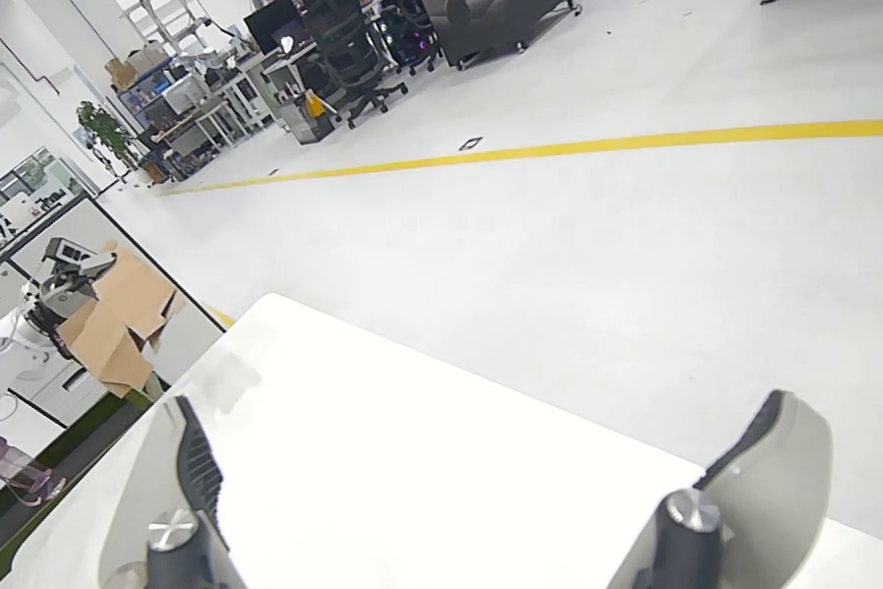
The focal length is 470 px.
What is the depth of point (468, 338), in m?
1.52
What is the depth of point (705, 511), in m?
0.07
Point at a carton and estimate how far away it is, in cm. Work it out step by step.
Position in the image: (107, 335)
Edges: (93, 374), (152, 268)
Apparent span = sqrt((152 - 93)**2 + (374 - 268)**2) = 121 px
Real span ~ 17.3 cm
Depth = focal length * real span / apparent span = 470 * 17.3 / 121 = 67.2 cm
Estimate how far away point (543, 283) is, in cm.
154.9
